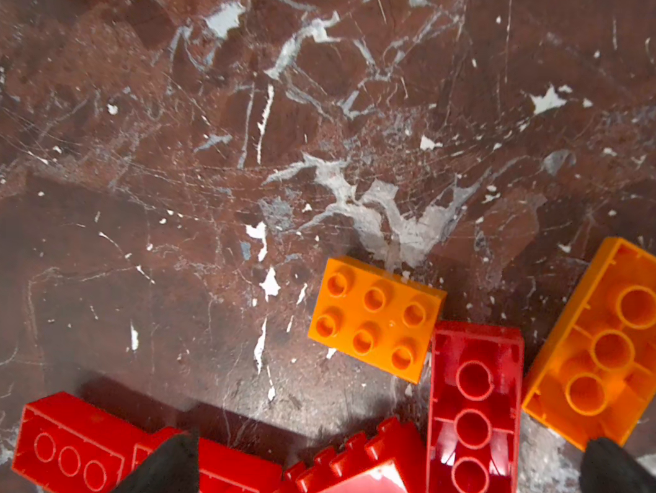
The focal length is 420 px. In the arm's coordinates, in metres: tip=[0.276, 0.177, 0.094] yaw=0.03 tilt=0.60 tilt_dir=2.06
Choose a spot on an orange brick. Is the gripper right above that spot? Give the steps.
Orange brick: at (636, 307)
Going straight down, the gripper lands at: (427, 372)
Gap right in the image ≈ 0.071 m
Gap up in the image ≈ 0.023 m
Image right, in the arm's axes = (cos(yaw), sin(yaw)) = (cos(0.03), sin(0.03)) = (1.000, 0.030)
Image up, in the arm's axes = (-sin(yaw), cos(yaw)) = (-0.030, 1.000)
Move = gap right · image right + gap up · image up = 0.071 · (1.000, 0.030) + 0.023 · (-0.030, 1.000) = (0.070, 0.025) m
Target = tip + move = (0.276, 0.177) + (0.070, 0.025) = (0.346, 0.202) m
Distance to move = √(0.070² + 0.025²) = 0.074 m
Lined up (within 0.02 m)? 0.074 ≥ 0.02, so no
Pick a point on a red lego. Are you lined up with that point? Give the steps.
Red lego: at (475, 410)
Going straight down, the gripper lands at: (427, 372)
Gap right in the image ≈ 0.018 m
Gap up in the image ≈ -0.012 m
Image right, in the arm's axes = (cos(yaw), sin(yaw)) = (cos(0.03), sin(0.03)) = (1.000, 0.030)
Image up, in the arm's axes = (-sin(yaw), cos(yaw)) = (-0.030, 1.000)
Move = gap right · image right + gap up · image up = 0.018 · (1.000, 0.030) + (-0.012) · (-0.030, 1.000) = (0.018, -0.011) m
Target = tip + move = (0.276, 0.177) + (0.018, -0.011) = (0.294, 0.166) m
Distance to move = √(0.018² + (-0.011)²) = 0.021 m
Lined up (within 0.02 m)? 0.021 ≥ 0.02, so no
